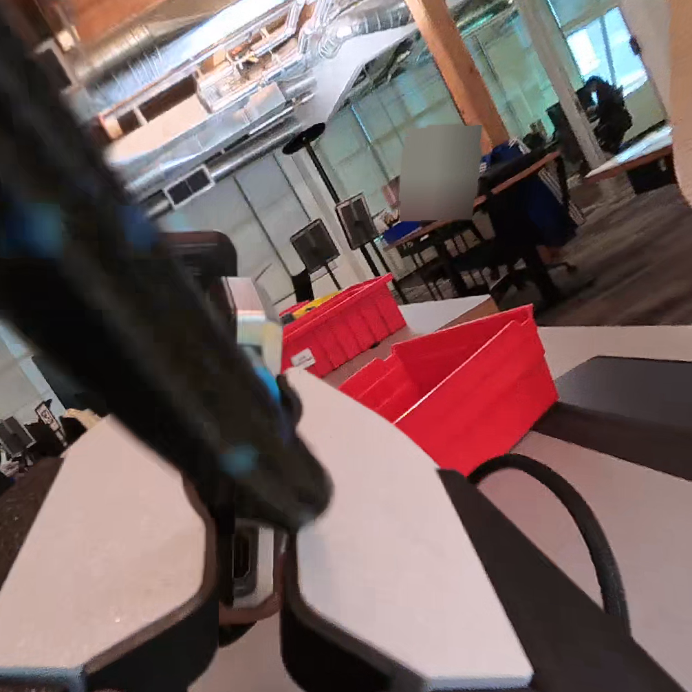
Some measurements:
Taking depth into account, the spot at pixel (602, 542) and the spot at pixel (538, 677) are 274 mm apart.
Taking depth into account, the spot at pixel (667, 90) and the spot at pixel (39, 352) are 5712 mm apart.
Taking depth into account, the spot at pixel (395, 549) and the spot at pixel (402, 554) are 1 mm apart.
